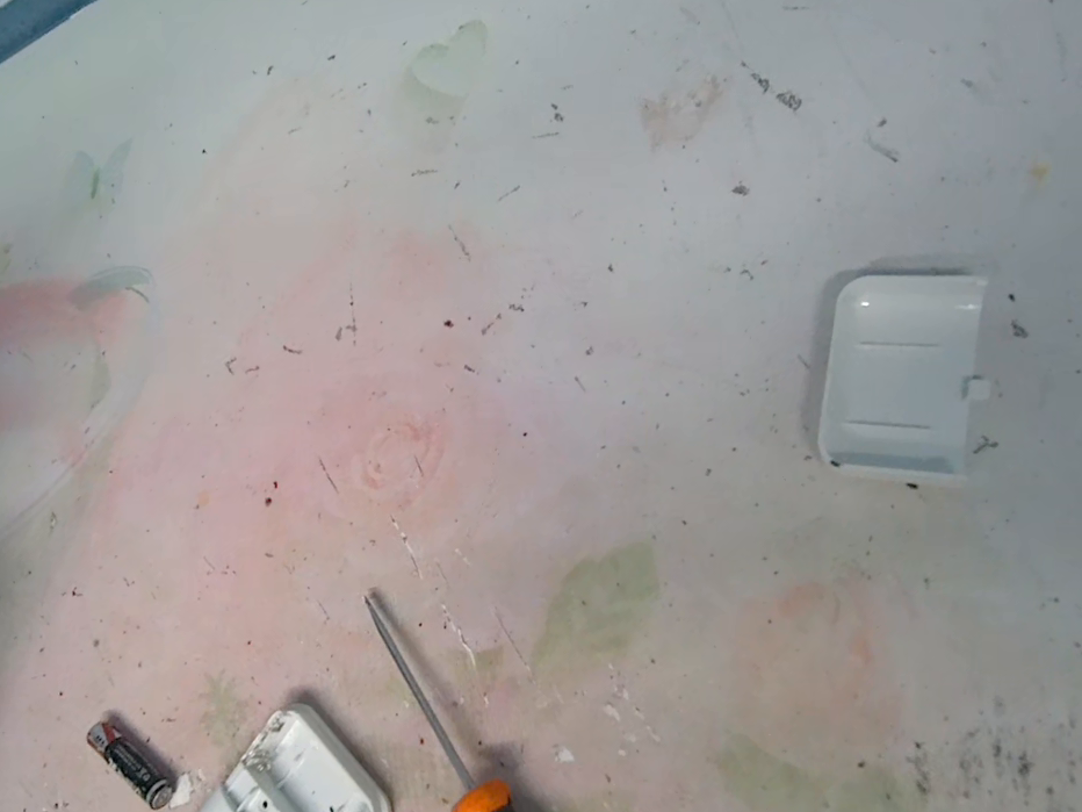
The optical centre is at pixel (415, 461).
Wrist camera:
(1) where is the batteries relative to the camera? answer as x, y, z in inches, using x right, y down, z forward.
Solution: (-4.7, 3.5, 11.7)
